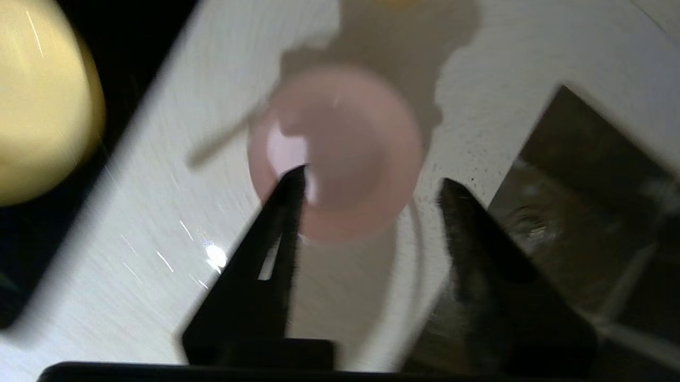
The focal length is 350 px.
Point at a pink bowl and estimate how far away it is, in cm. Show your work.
Pixel: (340, 154)
Edge pixels: (268, 99), (405, 204)
Size in pixels = √((405 - 268)² + (204 - 99)²) = 173 px
True size ≈ 13.9 cm
Distance from the camera = focal length × true size / size in pixels = 350 × 13.9 / 173 = 28.1 cm
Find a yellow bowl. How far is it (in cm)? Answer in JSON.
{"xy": [42, 106], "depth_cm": 22.8}
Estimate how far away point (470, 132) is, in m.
0.314
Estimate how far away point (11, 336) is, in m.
0.258
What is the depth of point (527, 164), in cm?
33.3
